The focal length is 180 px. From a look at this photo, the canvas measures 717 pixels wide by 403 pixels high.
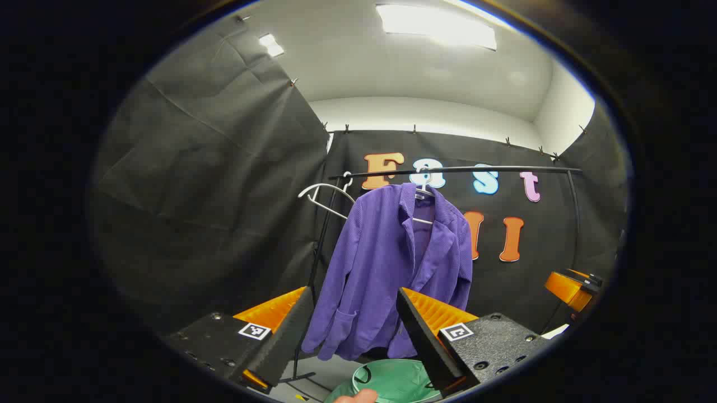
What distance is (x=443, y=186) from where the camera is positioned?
97.5cm

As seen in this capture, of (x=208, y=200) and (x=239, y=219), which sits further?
(x=239, y=219)

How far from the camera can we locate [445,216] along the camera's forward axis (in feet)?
1.491

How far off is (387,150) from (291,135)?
0.652 m

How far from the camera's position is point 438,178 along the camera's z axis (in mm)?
1003

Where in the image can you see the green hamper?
(392, 380)

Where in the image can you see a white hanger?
(424, 191)

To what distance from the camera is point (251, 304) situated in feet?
1.957

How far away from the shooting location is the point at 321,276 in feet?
3.350

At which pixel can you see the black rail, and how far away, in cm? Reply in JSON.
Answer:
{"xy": [476, 169], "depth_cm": 41.7}

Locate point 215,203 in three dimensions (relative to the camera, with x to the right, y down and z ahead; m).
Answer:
(-0.523, -0.003, 0.509)

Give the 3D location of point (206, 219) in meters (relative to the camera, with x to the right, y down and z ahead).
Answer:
(-0.538, 0.060, 0.468)

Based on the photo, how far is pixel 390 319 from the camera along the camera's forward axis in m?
0.382

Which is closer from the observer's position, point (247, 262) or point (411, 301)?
point (411, 301)

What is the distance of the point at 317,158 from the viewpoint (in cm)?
122.7

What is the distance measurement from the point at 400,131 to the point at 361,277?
120.6cm

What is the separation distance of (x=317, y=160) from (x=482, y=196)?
1135 millimetres

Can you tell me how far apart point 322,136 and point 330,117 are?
1198 mm

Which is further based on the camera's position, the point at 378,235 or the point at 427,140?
the point at 427,140

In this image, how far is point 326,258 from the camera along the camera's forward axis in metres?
1.070
